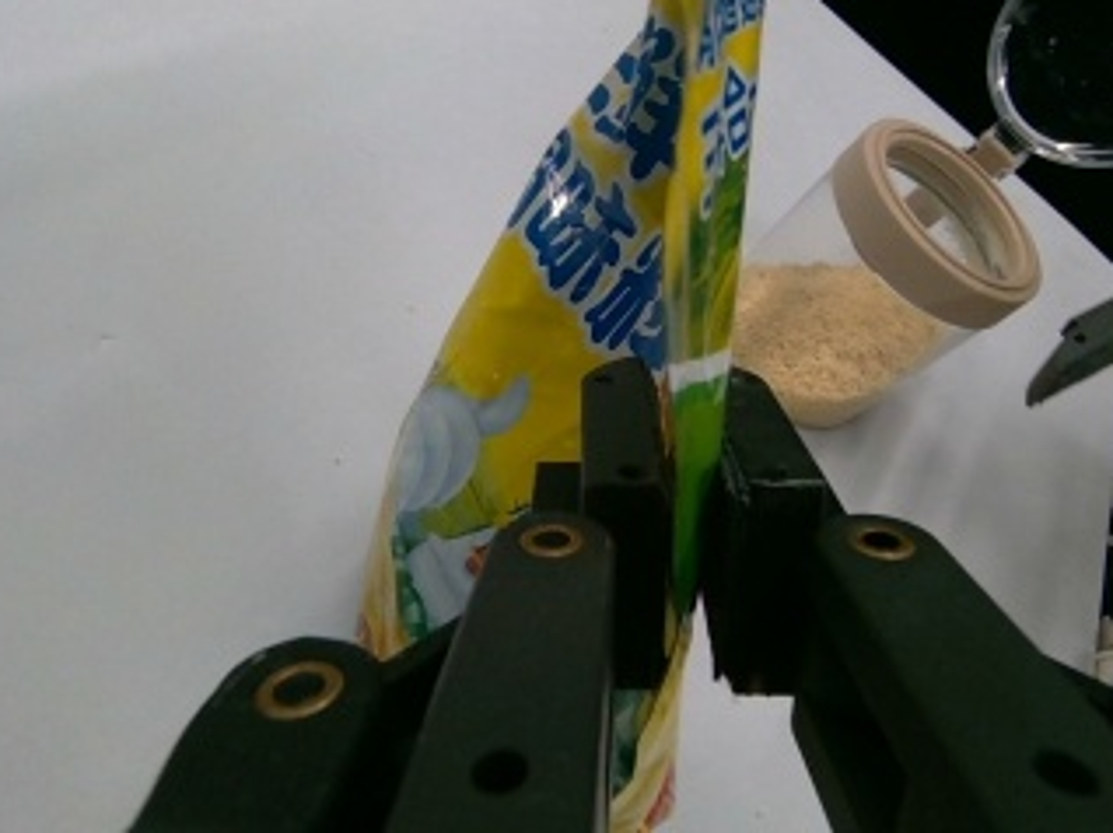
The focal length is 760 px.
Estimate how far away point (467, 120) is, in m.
0.305
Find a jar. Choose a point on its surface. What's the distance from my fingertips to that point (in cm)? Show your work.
Where the fingertips would meet: pixel (659, 426), depth ≈ 11.2 cm
Jar: pixel (894, 264), depth ≈ 23.9 cm
Forward = object depth - fingertip depth = 23.9 - 11.2 = 12.7 cm
Right of the fingertips ≈ 8.6 cm
Down from the fingertips ≈ -4.9 cm
Distance = √(forward² + right² + down²) = √(12.7² + 8.6² + (-4.9)²) = 16.1 cm
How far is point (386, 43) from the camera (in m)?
0.305
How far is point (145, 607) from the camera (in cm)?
17.4
